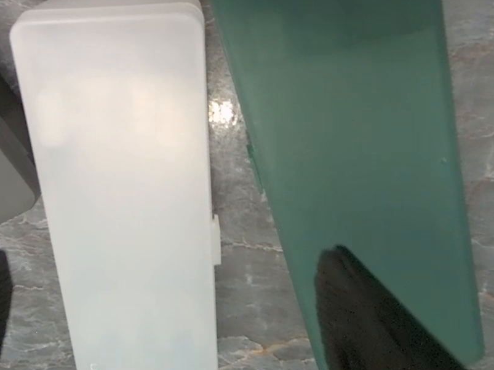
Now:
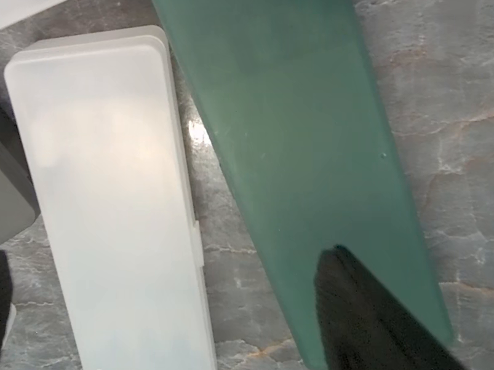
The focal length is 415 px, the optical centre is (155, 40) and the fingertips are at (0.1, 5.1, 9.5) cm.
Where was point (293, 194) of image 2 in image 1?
[333, 195]
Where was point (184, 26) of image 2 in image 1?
out of view
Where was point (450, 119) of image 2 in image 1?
out of view
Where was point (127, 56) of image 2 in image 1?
[157, 26]
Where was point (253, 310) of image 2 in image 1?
[261, 307]
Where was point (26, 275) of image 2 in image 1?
[16, 257]
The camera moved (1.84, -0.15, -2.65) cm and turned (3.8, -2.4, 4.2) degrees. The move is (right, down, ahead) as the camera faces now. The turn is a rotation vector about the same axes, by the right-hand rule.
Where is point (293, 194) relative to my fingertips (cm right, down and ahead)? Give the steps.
Match in image 1: (333, 195)
Lens distortion: small
Corrected for the turn = (333, 195) rotated by (-3.8, 2.4, -4.2) degrees = (372, 216)
Disparity in x = 372 − 293 = 79 px
Pixels from centre = 372 − 155 = 217 px
Depth = (focal length × move right − pixels from centre × move ahead) / disparity = (415 × 1.84 − 217 × (-2.65)) / 79 = (763.6 − (-575.05)) / 79 = 1338.65 / 79 = 16.9 cm
Right of the camera ≈ 5.7 cm
Down from the camera ≈ 5.9 cm
From the fingertips = (right, down, depth) − fingertips = (5.7, 5.9, 16.9) − (0.1, 5.1, 9.5) = (5.6, 0.8, 7.4) cm
Between the fingers? no
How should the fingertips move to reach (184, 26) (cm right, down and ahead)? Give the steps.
Match in image 1: out of view, so can't triangulate
Estimated depth ≈ 15.8 cm
Right of the camera = (x − centre x) × depth / focal length = (184 − 155) × 15.8 / 415 = 1.1 cm
Down from the camera = (y − centre y) × depth / focal length = (26 − 40) × 15.8 / 415 = -0.5 cm
From the fingertips = (right, down, depth) − fingertips = (1.1, -0.5, 15.8) − (0.1, 5.1, 9.5) = (1.0, -5.6, 6.3) cm
Between the fingers? no
